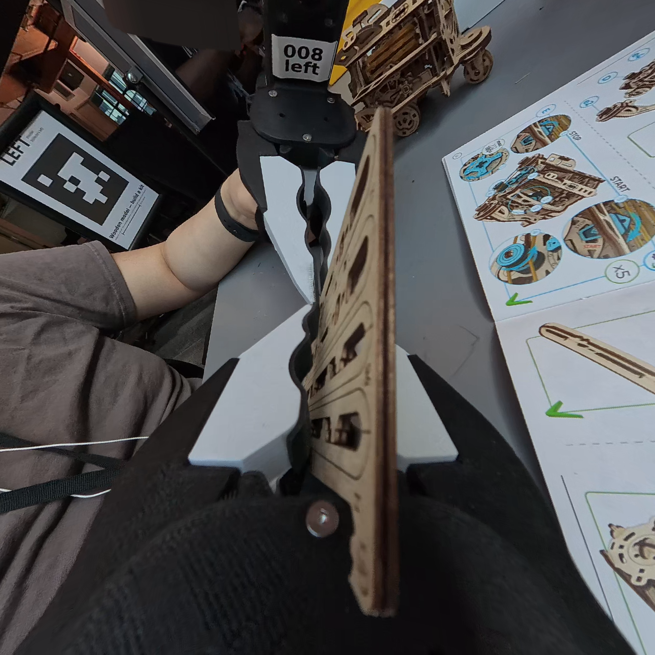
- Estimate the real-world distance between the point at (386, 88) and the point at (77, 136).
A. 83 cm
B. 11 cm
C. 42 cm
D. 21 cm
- A
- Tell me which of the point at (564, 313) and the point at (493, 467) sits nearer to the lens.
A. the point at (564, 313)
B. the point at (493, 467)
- B
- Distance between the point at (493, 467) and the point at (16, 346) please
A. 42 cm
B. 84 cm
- A
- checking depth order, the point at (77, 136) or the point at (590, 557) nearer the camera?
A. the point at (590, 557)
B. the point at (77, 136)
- A
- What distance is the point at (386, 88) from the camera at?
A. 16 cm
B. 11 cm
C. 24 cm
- C
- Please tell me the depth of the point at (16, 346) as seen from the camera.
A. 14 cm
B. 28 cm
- B
